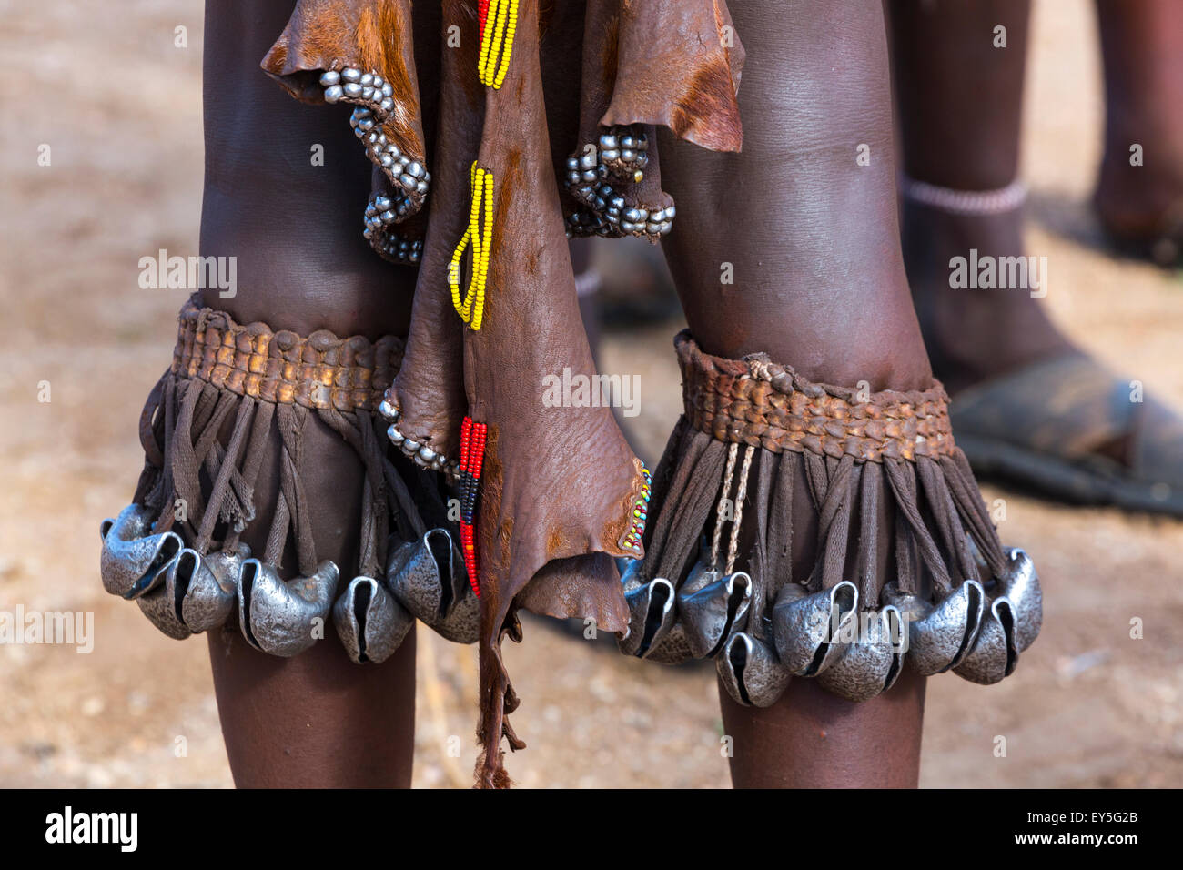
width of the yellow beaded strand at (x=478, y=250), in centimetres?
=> Looks like 1.6 centimetres.
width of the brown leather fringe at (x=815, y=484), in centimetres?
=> Looks like 15.7 centimetres.
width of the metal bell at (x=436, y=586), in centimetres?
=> Looks like 3.5 centimetres.
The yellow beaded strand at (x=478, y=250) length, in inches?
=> About 2.7 inches, I think.
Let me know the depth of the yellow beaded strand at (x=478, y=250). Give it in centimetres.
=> Looks like 85.1 centimetres.
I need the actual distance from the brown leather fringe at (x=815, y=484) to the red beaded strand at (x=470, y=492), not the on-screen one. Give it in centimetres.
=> Just about 16.0 centimetres.
